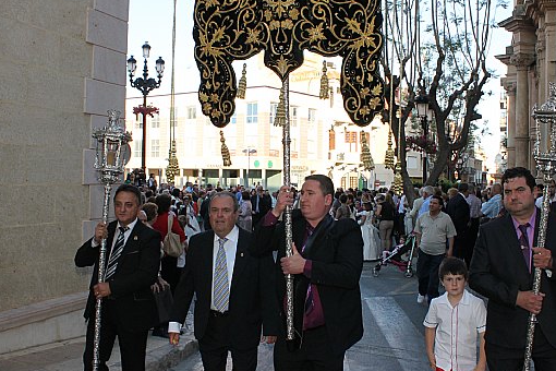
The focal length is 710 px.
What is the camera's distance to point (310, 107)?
17.2 m

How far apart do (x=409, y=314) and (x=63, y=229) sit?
547cm

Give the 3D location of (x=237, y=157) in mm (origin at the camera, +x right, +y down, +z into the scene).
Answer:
(-2970, -2023, 51564)

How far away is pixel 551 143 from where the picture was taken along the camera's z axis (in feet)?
17.7

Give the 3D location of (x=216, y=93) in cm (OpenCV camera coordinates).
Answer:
(-58, -87, 670)

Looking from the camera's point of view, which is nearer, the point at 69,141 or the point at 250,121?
the point at 69,141

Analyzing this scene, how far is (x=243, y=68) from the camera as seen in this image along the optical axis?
281 inches

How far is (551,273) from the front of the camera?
4.60 m

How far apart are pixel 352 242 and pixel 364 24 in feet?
7.88

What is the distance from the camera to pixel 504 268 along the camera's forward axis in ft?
15.7

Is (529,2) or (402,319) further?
(529,2)

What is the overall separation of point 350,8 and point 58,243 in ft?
14.7

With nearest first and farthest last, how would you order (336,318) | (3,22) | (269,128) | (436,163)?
(336,318) → (3,22) → (436,163) → (269,128)

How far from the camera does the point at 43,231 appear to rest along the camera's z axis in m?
8.17

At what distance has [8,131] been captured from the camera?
7.63m

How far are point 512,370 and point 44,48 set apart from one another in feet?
20.0

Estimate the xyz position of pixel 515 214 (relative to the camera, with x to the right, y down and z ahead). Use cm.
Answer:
(163, 20, 484)

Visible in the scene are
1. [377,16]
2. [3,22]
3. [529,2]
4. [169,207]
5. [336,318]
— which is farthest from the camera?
[529,2]

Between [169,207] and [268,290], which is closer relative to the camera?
[268,290]

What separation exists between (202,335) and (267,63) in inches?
99.7

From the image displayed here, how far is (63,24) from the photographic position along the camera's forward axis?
841cm

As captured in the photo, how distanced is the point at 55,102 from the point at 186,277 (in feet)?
12.5

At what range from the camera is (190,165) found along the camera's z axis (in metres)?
56.2
